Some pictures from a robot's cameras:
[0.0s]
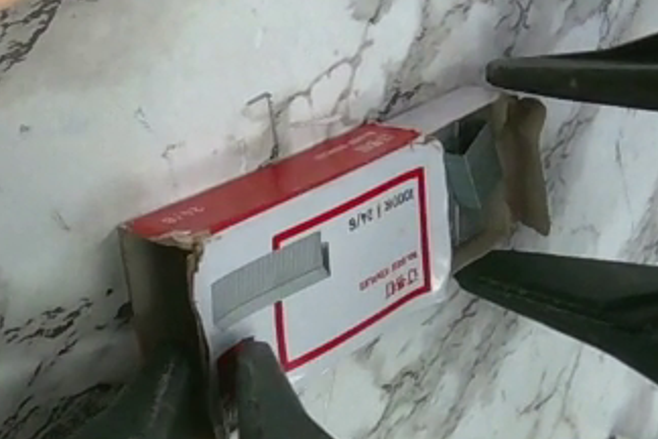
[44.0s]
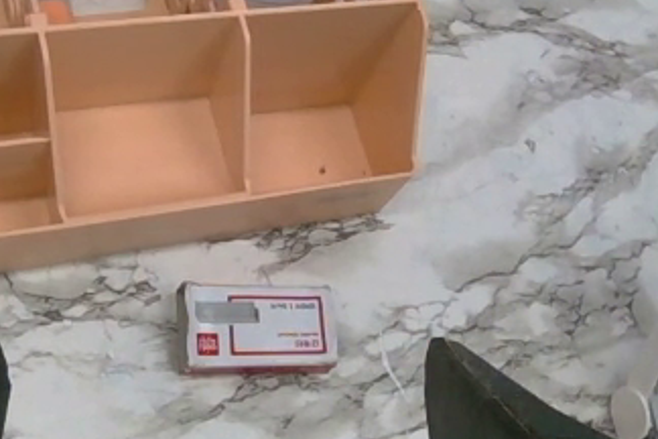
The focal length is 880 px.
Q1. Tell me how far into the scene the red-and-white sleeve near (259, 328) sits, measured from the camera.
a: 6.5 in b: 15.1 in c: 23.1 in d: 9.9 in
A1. b

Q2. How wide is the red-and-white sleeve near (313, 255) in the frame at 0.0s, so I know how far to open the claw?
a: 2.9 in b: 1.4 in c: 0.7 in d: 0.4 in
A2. b

